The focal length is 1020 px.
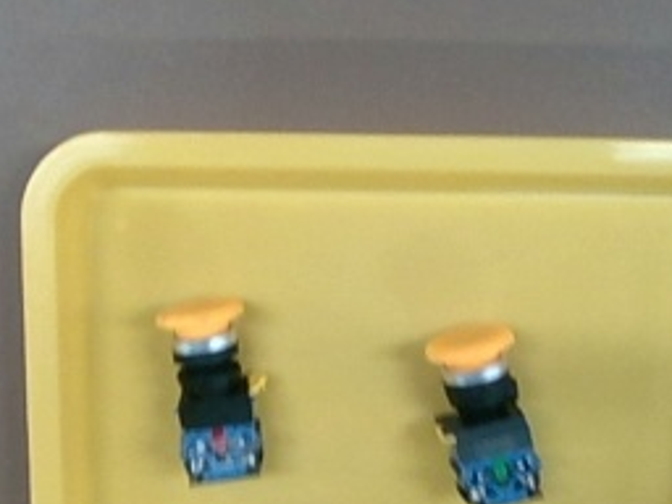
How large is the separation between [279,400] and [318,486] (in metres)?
0.046

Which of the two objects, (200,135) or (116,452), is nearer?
(200,135)

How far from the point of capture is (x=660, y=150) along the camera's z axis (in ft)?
1.459

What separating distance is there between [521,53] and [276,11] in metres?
0.107

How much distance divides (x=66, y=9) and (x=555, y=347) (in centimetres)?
26.4

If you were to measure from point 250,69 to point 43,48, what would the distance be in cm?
9.1

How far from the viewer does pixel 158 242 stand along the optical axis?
457mm

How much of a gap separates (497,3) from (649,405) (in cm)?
19.4

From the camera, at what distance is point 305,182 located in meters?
0.455

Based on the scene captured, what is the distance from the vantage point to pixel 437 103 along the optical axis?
0.461 metres

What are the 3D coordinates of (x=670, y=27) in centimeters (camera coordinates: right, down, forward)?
(14.3, -9.5, 46.5)

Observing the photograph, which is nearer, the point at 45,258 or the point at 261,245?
the point at 45,258

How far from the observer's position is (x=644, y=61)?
465 millimetres

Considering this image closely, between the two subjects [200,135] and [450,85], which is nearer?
[200,135]

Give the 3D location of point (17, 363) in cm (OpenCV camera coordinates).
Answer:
(-14.8, 5.1, 45.7)

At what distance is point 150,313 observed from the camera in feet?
1.506

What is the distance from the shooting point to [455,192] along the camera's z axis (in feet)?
1.522

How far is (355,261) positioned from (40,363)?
147 millimetres

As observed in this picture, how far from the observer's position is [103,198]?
1.483ft

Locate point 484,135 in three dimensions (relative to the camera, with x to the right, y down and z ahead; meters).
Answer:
(0.064, -0.050, 0.463)

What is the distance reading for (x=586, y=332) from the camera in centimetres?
47.4
